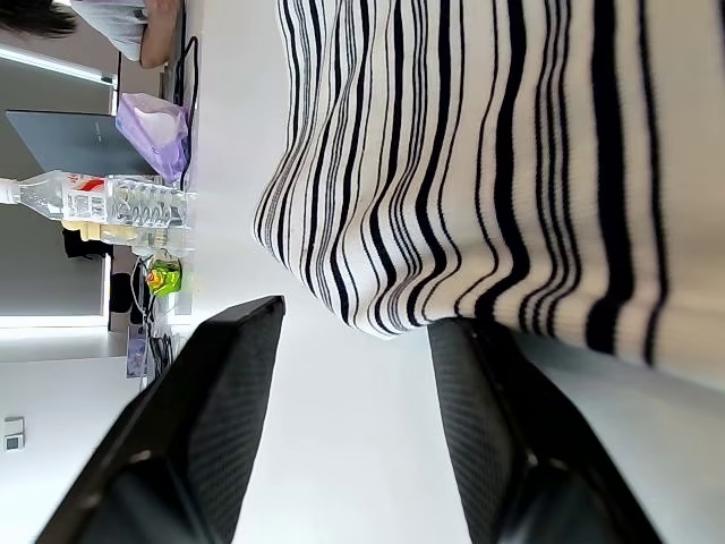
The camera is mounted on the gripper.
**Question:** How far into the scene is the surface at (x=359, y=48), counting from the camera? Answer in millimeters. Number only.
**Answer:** 133

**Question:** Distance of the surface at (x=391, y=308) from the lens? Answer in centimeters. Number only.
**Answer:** 10.1

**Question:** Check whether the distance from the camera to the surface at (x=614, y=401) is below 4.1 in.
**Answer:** yes

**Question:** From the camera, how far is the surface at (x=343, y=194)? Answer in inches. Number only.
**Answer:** 5.3

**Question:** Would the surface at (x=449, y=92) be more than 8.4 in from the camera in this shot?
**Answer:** no

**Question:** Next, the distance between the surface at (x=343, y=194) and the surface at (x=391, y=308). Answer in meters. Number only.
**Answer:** 0.057

